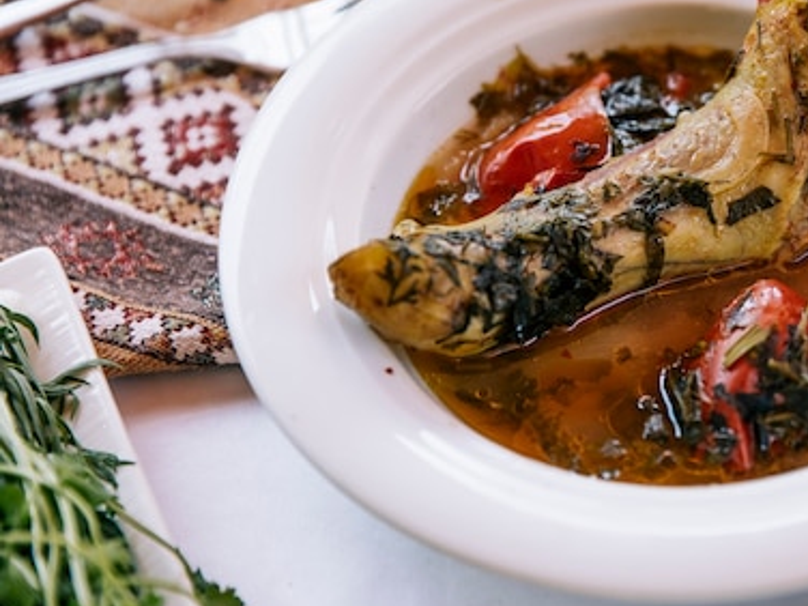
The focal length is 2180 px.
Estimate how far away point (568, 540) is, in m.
0.490
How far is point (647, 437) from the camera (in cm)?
53.5
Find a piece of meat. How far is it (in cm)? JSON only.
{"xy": [665, 188], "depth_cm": 55.3}
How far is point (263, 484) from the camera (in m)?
0.554
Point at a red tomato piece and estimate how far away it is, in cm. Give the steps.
Position in the image: (751, 359)
Opposite edges: (751, 467), (778, 282)
Apparent span = √((778 - 751)² + (467 - 282)²) = 187 px
Actual span ≈ 4.5 cm
Distance from the camera = focal length · actual span / apparent span = 2180 · 4.5 / 187 = 52.5 cm
